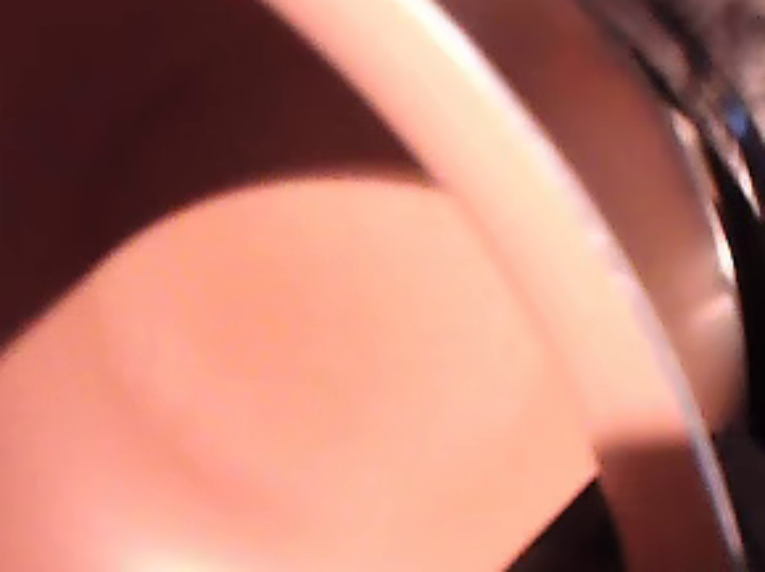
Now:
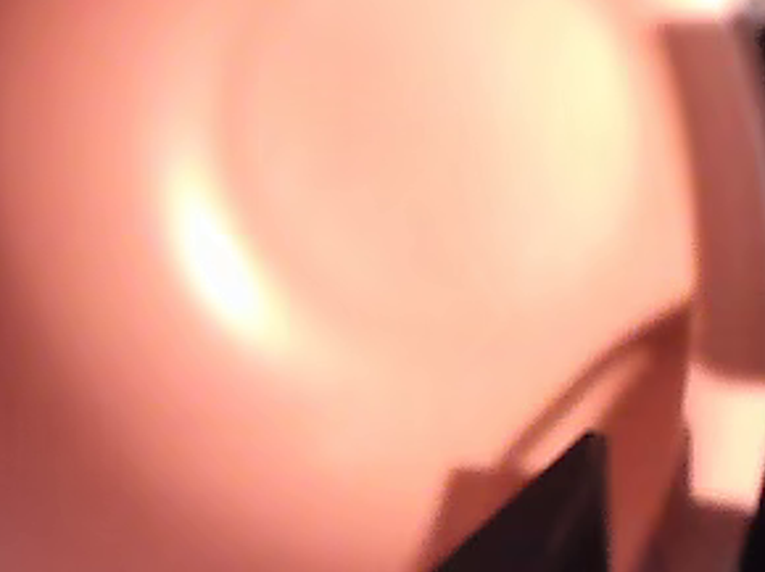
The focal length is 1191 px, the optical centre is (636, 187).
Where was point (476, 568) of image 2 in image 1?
on the gripper
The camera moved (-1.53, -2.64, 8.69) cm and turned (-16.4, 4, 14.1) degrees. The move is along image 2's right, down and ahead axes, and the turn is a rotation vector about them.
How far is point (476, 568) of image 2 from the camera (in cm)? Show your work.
In image 1: it moves with the camera, so can't triangulate
Depth ≈ 9.9 cm
